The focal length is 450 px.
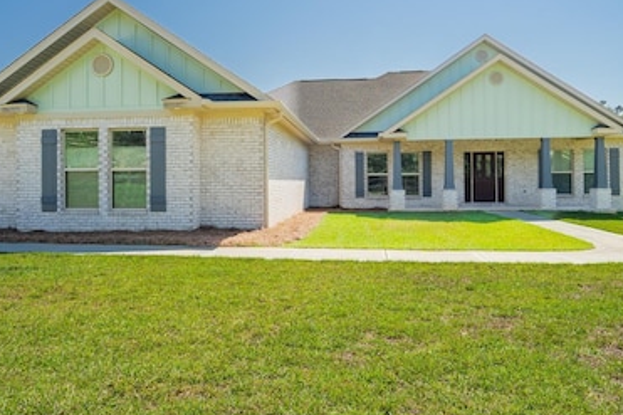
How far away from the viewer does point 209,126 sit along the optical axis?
1190 cm

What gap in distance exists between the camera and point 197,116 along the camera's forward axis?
37.7ft

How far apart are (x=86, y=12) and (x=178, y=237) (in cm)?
670

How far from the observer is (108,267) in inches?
296

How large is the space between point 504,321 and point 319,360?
6.83ft

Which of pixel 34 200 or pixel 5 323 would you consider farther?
pixel 34 200

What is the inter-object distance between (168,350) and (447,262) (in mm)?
4893

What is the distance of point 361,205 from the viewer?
19573 mm

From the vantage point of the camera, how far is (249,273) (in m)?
7.00

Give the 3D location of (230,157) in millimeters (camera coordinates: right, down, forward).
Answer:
(-2044, -1346, 11900)

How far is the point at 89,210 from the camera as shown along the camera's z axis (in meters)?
11.9

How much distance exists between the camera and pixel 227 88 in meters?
11.8

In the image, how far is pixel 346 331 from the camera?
4382mm

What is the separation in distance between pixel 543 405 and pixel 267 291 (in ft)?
11.9

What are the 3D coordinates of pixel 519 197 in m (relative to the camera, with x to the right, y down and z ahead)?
(8.94, -0.46, 18.63)

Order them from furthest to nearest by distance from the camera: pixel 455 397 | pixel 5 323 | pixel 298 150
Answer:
pixel 298 150, pixel 5 323, pixel 455 397

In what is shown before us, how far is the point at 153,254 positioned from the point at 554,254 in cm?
744

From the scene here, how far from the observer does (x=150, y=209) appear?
11.5 metres

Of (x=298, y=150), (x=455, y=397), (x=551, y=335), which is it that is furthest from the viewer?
(x=298, y=150)

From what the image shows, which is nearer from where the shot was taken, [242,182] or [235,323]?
[235,323]

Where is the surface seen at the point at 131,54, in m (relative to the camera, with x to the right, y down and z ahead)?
(-4.30, -3.73, 11.11)

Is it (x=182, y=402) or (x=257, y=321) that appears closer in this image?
(x=182, y=402)

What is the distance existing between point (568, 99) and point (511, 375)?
16.0m
